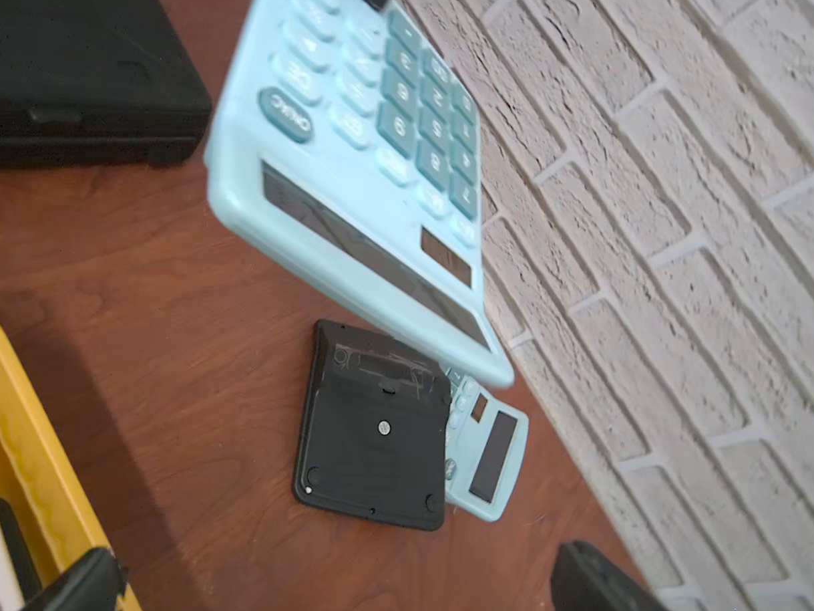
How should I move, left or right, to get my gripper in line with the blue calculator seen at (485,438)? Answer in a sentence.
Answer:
From the hand's current position, the blue calculator seen at (485,438) is to the right.
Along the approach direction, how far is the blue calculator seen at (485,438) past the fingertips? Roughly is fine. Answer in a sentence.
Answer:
Looking down the gripper's axis, the fingertips are behind the blue calculator seen at (485,438) by 261 mm.
